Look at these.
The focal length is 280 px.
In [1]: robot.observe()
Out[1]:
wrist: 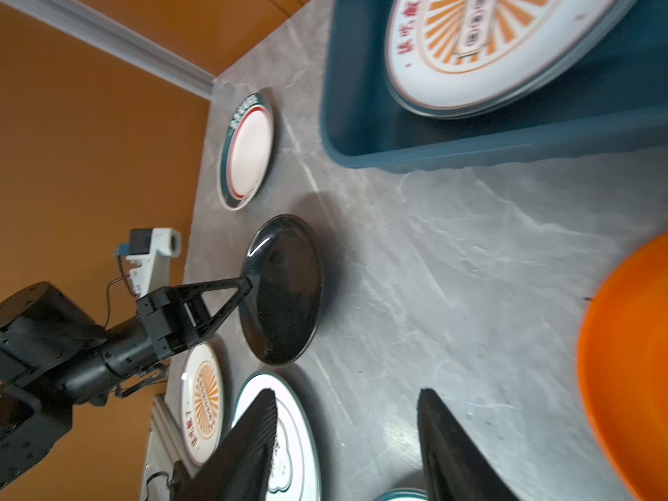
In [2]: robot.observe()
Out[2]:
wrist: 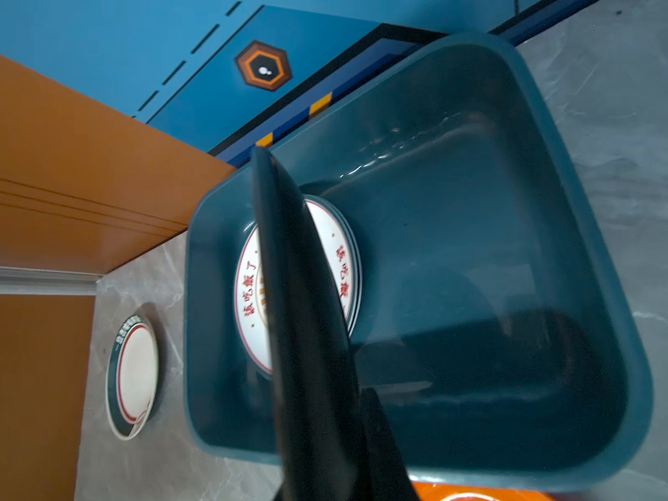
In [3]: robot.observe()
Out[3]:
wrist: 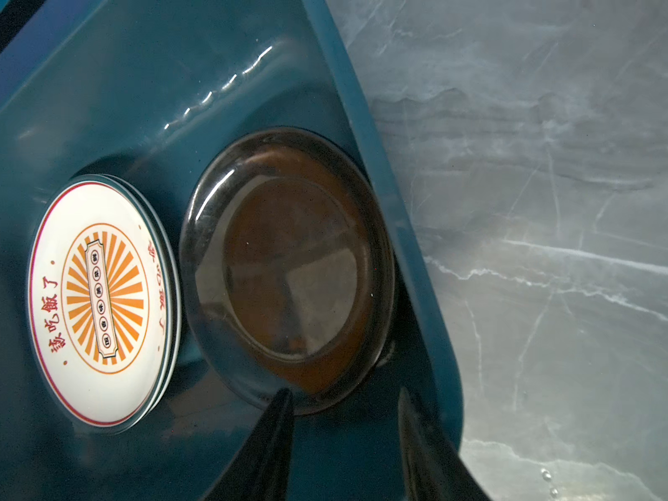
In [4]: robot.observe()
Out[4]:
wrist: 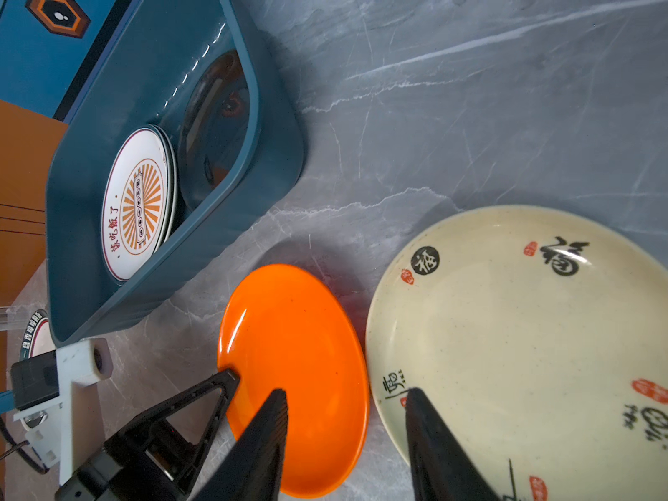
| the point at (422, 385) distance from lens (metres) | 0.170 |
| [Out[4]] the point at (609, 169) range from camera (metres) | 0.134 |
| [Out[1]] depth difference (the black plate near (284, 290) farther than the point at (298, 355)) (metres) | 0.057 |
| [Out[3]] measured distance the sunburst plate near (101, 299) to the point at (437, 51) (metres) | 0.292 |
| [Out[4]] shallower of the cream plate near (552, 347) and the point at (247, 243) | cream plate near (552, 347) |
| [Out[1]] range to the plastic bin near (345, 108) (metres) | 0.236 |
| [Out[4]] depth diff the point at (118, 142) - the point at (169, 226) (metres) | 0.087 |
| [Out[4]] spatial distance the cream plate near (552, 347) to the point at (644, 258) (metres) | 0.054 |
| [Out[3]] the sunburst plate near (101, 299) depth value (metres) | 0.233 |
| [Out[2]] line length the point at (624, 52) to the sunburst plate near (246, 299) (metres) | 0.390 |
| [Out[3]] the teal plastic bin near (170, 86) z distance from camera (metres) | 0.187 |
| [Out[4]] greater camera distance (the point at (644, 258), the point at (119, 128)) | point at (119, 128) |
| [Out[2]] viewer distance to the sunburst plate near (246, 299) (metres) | 0.342 |
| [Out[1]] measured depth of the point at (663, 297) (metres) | 0.130 |
